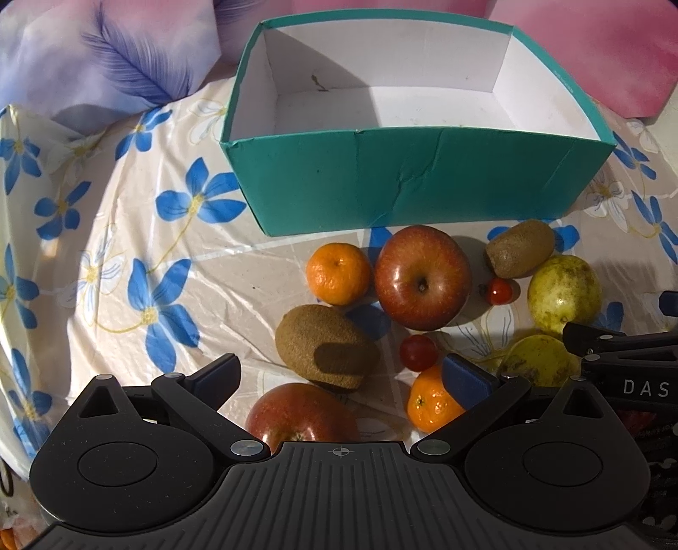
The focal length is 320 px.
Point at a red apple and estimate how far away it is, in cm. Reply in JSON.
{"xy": [422, 270], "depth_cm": 18.6}
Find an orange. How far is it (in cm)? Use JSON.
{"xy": [337, 270], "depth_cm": 20.8}
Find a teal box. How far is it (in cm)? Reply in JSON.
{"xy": [361, 117], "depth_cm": 30.5}
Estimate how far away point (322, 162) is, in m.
0.179
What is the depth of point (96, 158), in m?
0.327
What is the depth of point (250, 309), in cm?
23.6
